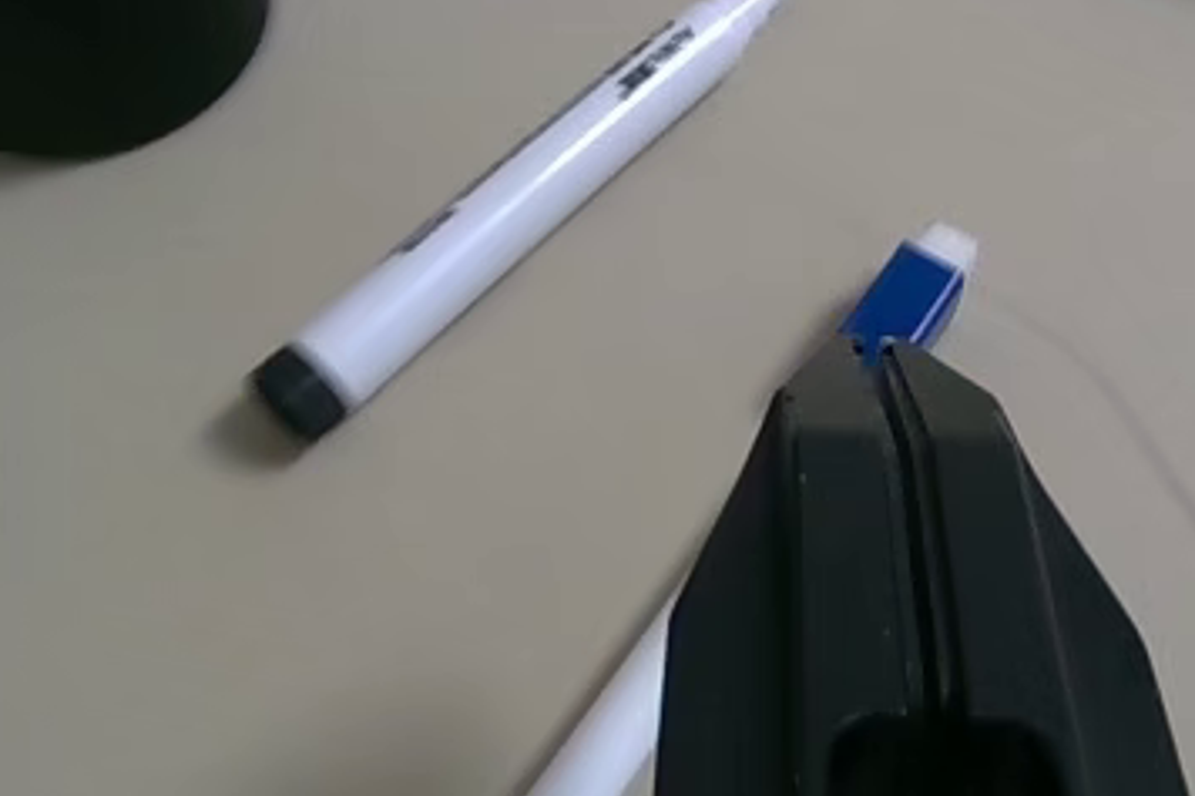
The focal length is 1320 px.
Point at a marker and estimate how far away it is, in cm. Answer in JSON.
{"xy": [380, 327], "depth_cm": 20.0}
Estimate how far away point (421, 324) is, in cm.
20.2
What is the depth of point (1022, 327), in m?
0.220
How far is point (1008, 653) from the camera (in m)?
0.085
